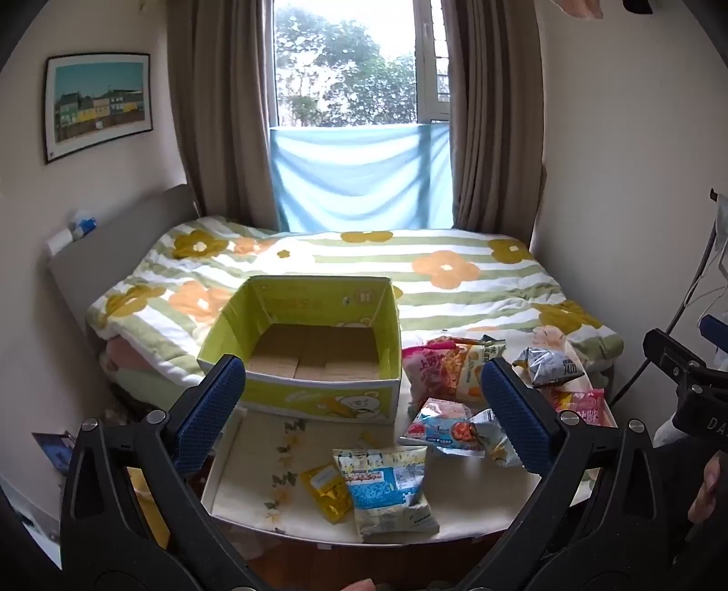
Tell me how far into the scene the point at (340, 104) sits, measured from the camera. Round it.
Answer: Close to 150 centimeters.
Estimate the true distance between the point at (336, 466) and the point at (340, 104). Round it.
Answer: The distance is about 178 centimeters.
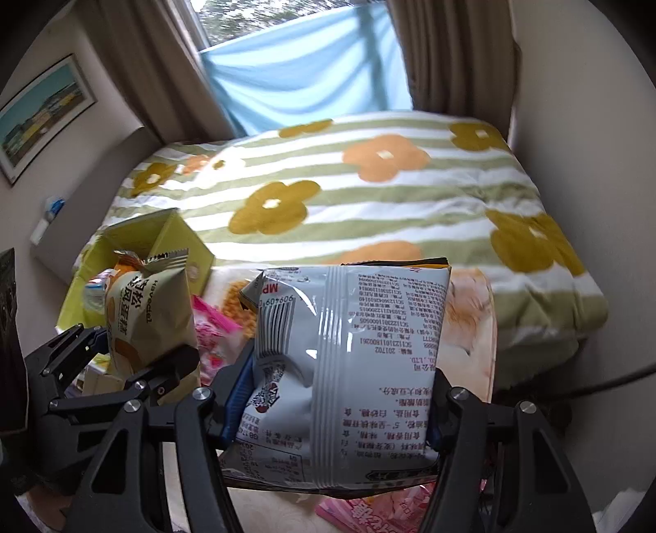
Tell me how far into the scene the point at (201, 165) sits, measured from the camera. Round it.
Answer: Close to 106 centimeters.
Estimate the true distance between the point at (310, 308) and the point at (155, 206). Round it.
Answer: The distance is about 118 centimeters.
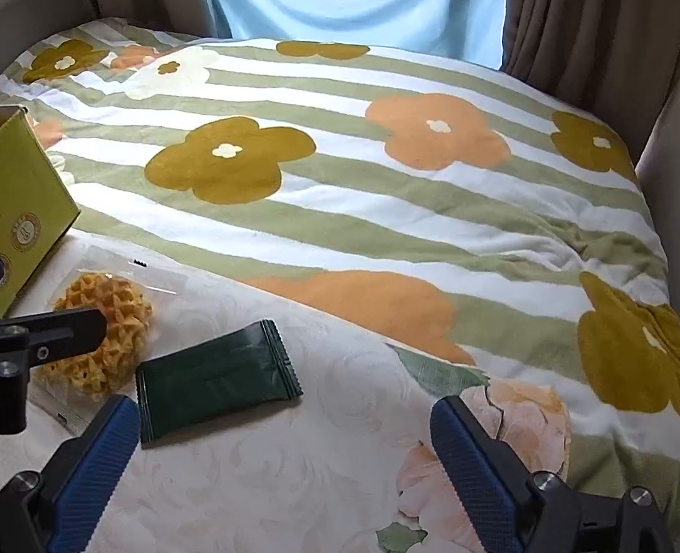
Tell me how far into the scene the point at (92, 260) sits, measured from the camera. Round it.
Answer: Close to 26 centimeters.
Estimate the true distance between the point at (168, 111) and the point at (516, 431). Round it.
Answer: The distance is about 86 centimeters.
